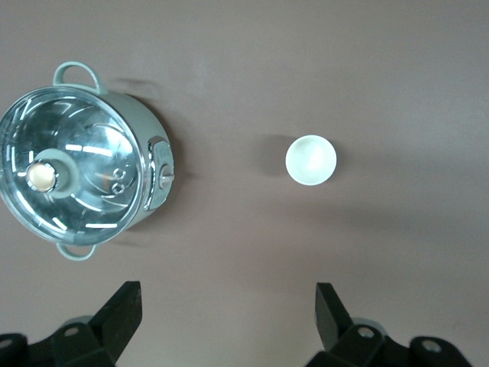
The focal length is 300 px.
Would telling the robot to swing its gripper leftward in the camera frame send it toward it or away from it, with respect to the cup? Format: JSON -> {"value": "away from it"}
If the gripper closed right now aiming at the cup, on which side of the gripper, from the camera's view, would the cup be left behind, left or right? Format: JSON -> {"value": "right"}
